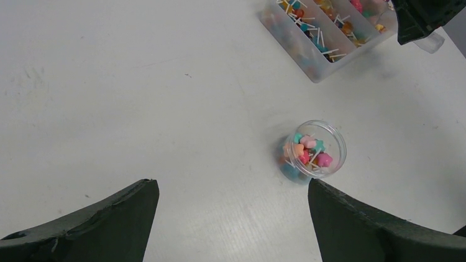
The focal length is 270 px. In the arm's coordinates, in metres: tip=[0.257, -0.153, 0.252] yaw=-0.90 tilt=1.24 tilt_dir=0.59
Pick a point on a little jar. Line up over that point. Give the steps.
Little jar: pixel (312, 149)
Spot straight below the gripper: (192, 224)
Offset right in the picture ≈ 0.167 m
Offset up in the picture ≈ 0.110 m
Picture right, in the arm's axes = (cos(yaw), sin(yaw)) = (cos(-0.90), sin(-0.90)) = (0.622, -0.783)
Picture up, in the arm's axes = (-sin(yaw), cos(yaw)) = (0.783, 0.622)
Move = offset right · picture right + offset up · picture up = 0.167 · (0.622, -0.783) + 0.110 · (0.783, 0.622) = (0.190, -0.062) m
Goal = tip + move = (0.257, -0.153) + (0.190, -0.062) = (0.447, -0.215) m
Distance to move = √(0.190² + (-0.062)²) = 0.200 m
Lined up already (within 0.02 m)? 0.200 ≥ 0.02, so no
